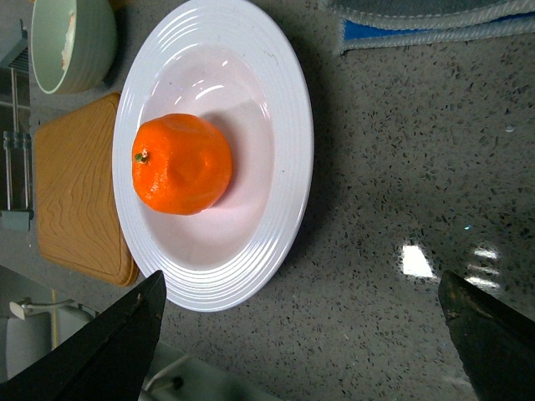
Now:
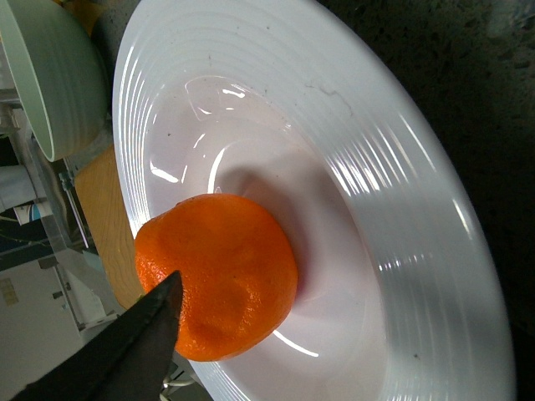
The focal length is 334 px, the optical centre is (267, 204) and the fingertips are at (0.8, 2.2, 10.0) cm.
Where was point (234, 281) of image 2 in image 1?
[199, 152]
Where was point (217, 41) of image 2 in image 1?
[228, 28]
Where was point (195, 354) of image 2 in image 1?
[165, 187]
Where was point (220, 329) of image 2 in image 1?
[184, 178]
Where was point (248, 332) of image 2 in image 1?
[199, 186]
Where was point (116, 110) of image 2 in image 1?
[139, 59]
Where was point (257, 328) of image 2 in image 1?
[204, 186]
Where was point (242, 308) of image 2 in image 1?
[199, 170]
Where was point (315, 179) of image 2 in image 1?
[256, 116]
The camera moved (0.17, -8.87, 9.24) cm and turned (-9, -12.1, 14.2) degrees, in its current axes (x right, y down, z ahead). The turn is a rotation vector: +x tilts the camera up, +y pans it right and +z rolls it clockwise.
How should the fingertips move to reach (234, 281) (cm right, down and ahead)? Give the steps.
Match in image 1: (199, 152)
Lens distortion: small
Without the rotation = (199, 152) rotated by (9, 12.1, -14.2) degrees = (252, 109)
Disparity in y = 109 - 281 = -172 px
Pixels from centre = 109 - 204 = -95 px
Depth = (focal length × move down - pixels from centre × move ahead) / disparity = (334 × (-8.87) - (-95) × 9.24) / (-172) = (-2962.58 - (-877.8)) / (-172) = -2084.78 / (-172) = 12.1 cm
Right of the camera = (x - centre x) × depth / focal length = (234 - 267) × 12.1 / 334 = -1.2 cm
Down from the camera = (y - centre y) × depth / focal length = (281 - 204) × 12.1 / 334 = 2.8 cm
Offset = (right, down, depth) - fingertips = (-1.2, 2.8, 12.1) - (0.8, 2.2, 10.0) = (-2.0, 0.6, 2.1) cm
Would the fingertips close on that exact spot? no
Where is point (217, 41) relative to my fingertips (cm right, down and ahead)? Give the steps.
Match in image 1: (228, 28)
Lens distortion: small
Without the rotation = (228, 28) rotated by (9, 12.1, -14.2) degrees = (245, -34)
Disparity in y = -34 - 41 = -75 px
Pixels from centre = -34 - 204 = -238 px
Depth = (focal length × move down - pixels from centre × move ahead) / disparity = (334 × (-8.87) - (-238) × 9.24) / (-75) = (-2962.58 - (-2199.12)) / (-75) = -763.46 / (-75) = 10.2 cm
Right of the camera = (x - centre x) × depth / focal length = (217 - 267) × 10.2 / 334 = -1.5 cm
Down from the camera = (y - centre y) × depth / focal length = (41 - 204) × 10.2 / 334 = -5.0 cm
Offset = (right, down, depth) - fingertips = (-1.5, -5.0, 10.2) - (0.8, 2.2, 10.0) = (-2.3, -7.2, 0.2) cm
Would the fingertips close on that exact spot? no
